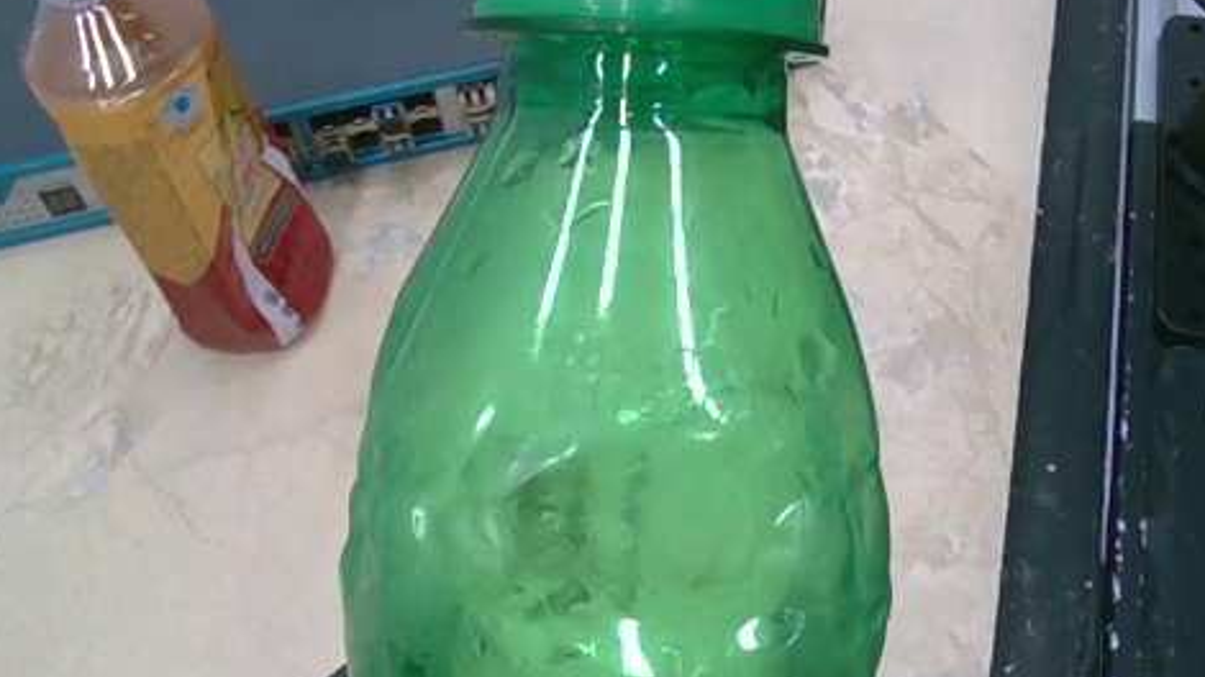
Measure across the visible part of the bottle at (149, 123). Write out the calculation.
Physical size ≈ 6.1 cm
Endpoints: (82, 166), (235, 71)
Apparent size = √((235 − 82)² + (166 − 71)²) = 180 px
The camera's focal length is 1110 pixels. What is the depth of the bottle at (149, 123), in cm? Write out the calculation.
Distance = focal length × physical size / apparent size = 1110 × 6.1 / 180 = 37.6 cm
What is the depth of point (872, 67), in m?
0.548
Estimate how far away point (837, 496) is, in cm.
9.2
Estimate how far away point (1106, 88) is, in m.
0.536
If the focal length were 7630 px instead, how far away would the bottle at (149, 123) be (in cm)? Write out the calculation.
Distance = focal length × physical size / apparent size = 7630 × 6.1 / 180 = 258.6 cm
